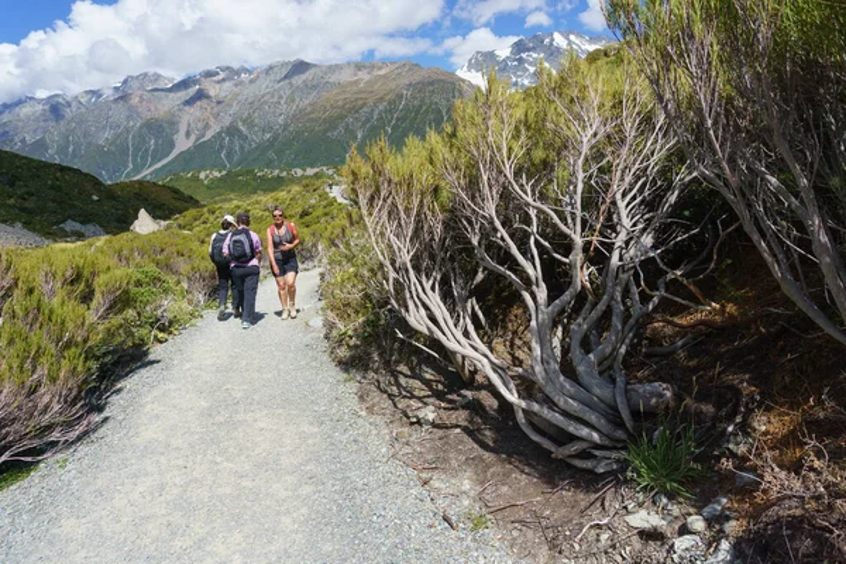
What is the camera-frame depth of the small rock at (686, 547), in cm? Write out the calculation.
Opposite edges: (671, 550), (705, 550)
Physical size across the view: about 23.0 cm
Size in pixels = 705 - 671 = 34 px
Focal length: about 470 px
Depth = focal length * physical size / size in pixels = 470 * 23.0 / 34 = 317.9 cm
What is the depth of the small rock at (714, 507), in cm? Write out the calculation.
Opposite edges: (703, 518), (727, 498)
Physical size across the view: about 21.9 cm
Size in pixels = sqrt((727 - 703)^2 + (518 - 498)^2) = 31 px
Depth = focal length * physical size / size in pixels = 470 * 21.9 / 31 = 332.0 cm
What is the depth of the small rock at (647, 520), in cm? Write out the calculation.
Opposite edges: (624, 520), (664, 520)
Physical size across the view: about 30.1 cm
Size in pixels = 664 - 624 = 40 px
Depth = focal length * physical size / size in pixels = 470 * 30.1 / 40 = 353.7 cm
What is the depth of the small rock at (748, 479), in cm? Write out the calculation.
Opposite edges: (734, 479), (761, 481)
Physical size across the view: about 19.3 cm
Size in pixels = sqrt((761 - 734)^2 + (481 - 479)^2) = 27 px
Depth = focal length * physical size / size in pixels = 470 * 19.3 / 27 = 336.0 cm
